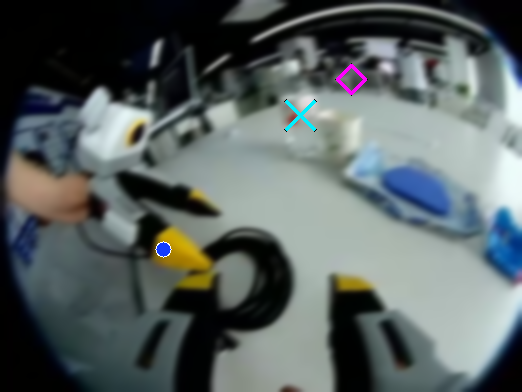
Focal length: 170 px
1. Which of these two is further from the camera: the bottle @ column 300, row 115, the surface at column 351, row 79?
the surface at column 351, row 79
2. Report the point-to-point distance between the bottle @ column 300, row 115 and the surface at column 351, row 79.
about 360.0 centimeters
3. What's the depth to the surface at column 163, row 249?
about 10.5 centimeters
